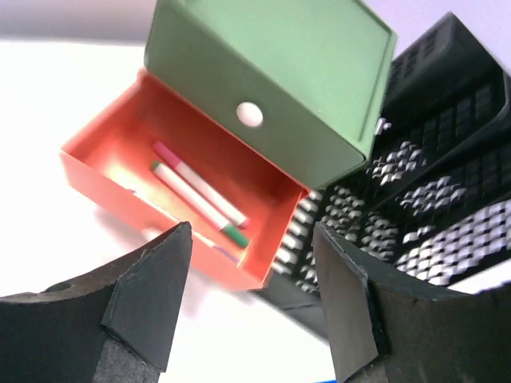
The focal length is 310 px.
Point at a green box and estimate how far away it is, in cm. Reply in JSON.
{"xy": [309, 60], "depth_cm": 25.6}
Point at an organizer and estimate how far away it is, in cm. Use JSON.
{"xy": [426, 209], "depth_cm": 49.7}
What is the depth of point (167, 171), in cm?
30.8
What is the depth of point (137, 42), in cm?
47.5
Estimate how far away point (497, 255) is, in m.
0.39
